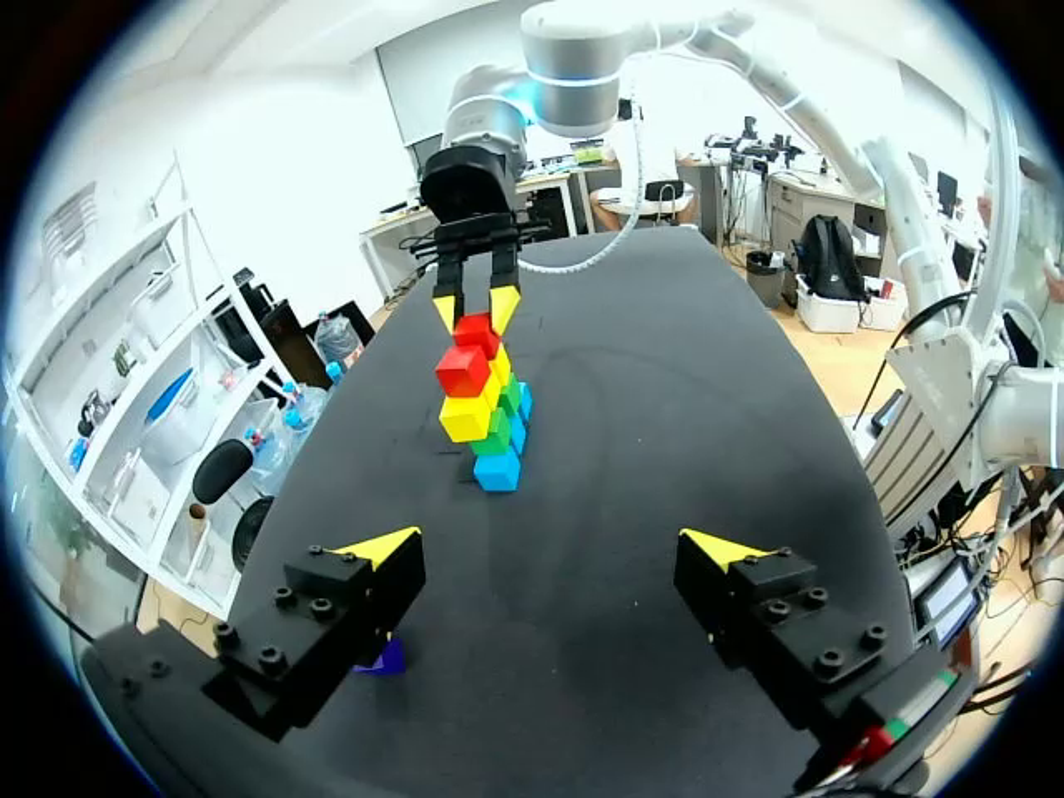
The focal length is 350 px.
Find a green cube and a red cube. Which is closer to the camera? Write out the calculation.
Green cube: at (496, 444), depth ~ 29.1 cm
Red cube: at (463, 369), depth ~ 25.4 cm
Compare the depths: 25.4 < 29.1
Closer: red cube
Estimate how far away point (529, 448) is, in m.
0.34
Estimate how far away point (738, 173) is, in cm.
183.3
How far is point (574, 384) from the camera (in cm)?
39.6
